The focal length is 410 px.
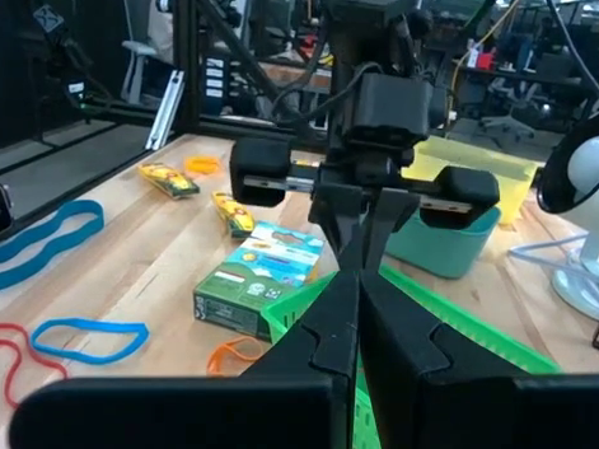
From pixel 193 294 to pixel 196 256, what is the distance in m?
0.088

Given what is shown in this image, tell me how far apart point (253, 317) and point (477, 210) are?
18.4 centimetres

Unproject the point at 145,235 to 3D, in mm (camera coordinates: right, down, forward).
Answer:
(-159, 12, 441)

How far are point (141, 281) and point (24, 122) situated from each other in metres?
3.393

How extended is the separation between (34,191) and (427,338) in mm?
2960

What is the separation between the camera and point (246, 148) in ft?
0.916

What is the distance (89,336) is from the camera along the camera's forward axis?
30.8cm

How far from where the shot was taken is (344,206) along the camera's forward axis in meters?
0.278

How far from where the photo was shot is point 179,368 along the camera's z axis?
0.290m

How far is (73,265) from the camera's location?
385 mm

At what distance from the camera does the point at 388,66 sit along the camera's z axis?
27.8cm

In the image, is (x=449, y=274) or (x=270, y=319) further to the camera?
(x=449, y=274)

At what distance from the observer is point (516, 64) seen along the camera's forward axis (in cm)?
336.0

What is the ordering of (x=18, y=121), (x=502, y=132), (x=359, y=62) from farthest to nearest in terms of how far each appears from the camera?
(x=502, y=132)
(x=18, y=121)
(x=359, y=62)

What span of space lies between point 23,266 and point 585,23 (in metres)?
4.675

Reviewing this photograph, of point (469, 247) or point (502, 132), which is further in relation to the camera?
point (502, 132)

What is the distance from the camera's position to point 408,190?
29.2cm

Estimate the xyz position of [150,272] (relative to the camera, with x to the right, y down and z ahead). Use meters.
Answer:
(-0.134, 0.044, 0.385)

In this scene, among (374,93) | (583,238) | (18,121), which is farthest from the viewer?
(18,121)

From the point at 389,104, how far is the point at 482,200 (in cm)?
10.2

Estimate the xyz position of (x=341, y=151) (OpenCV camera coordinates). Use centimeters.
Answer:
(3.0, -5.1, 28.8)

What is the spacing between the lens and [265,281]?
1.116ft

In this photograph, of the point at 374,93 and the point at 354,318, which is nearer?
the point at 354,318
